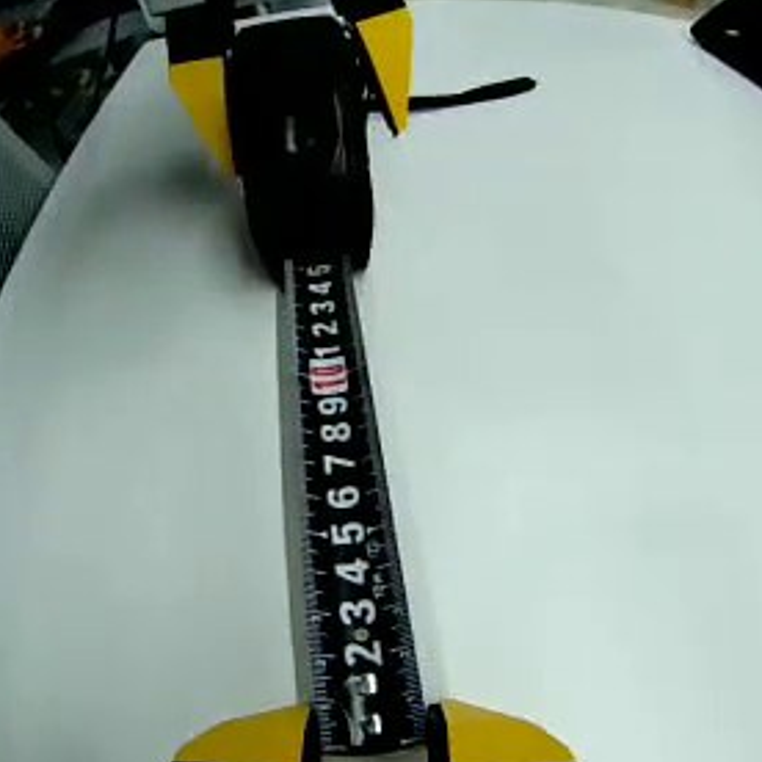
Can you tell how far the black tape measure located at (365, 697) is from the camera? 0.116 m from the camera.
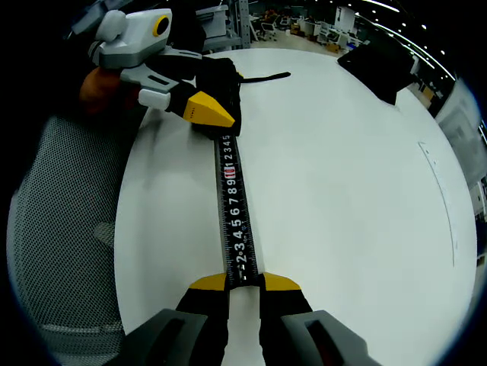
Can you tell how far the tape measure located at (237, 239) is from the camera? 0.117 m from the camera.
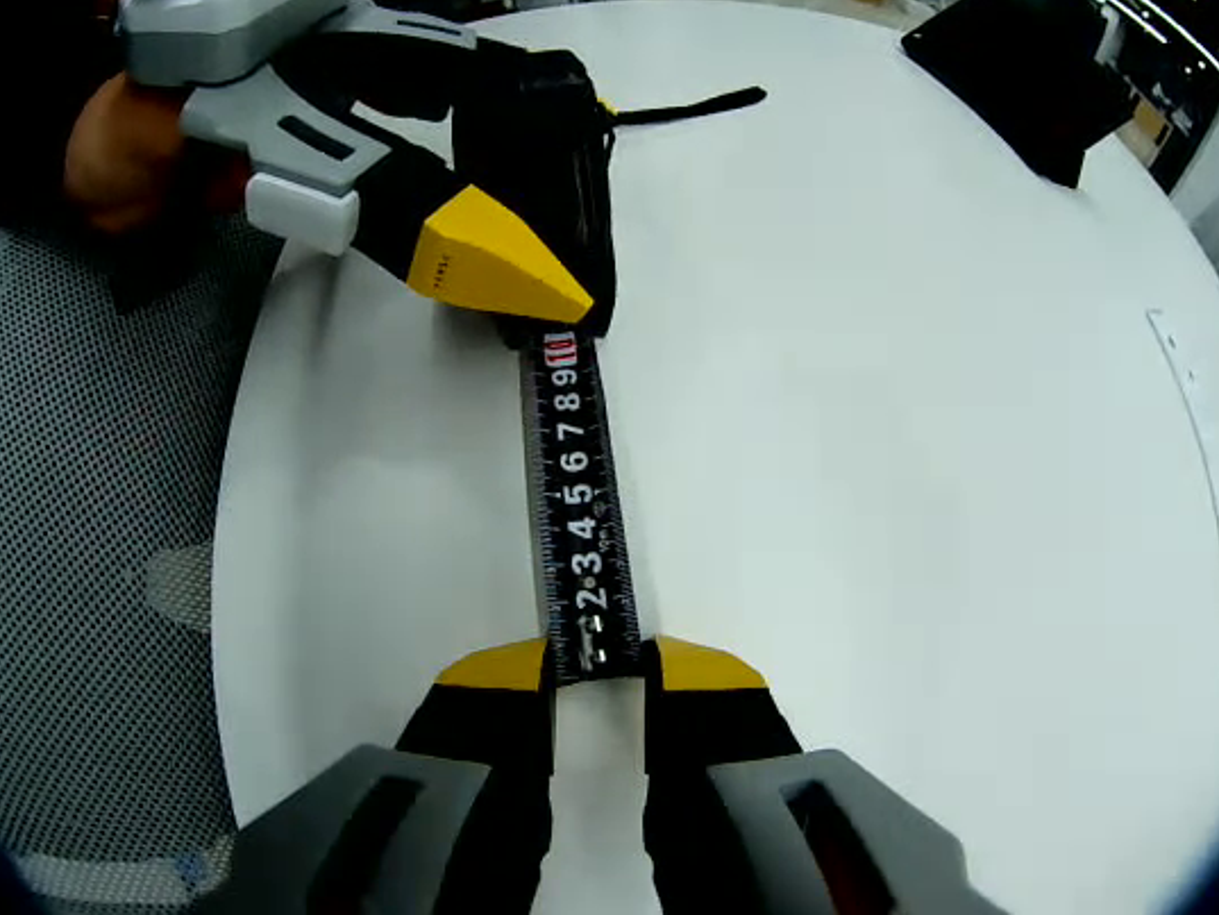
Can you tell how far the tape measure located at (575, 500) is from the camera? 0.122 m from the camera.
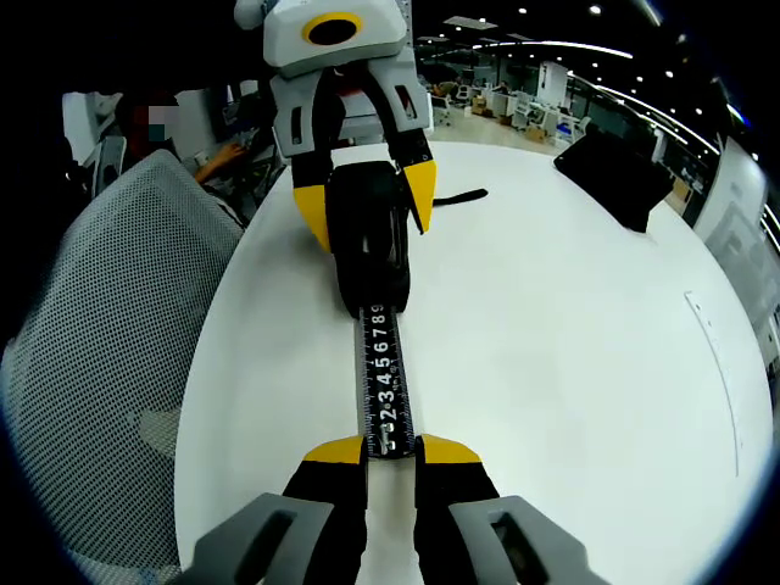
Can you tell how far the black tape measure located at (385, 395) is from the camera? 0.131 m from the camera.
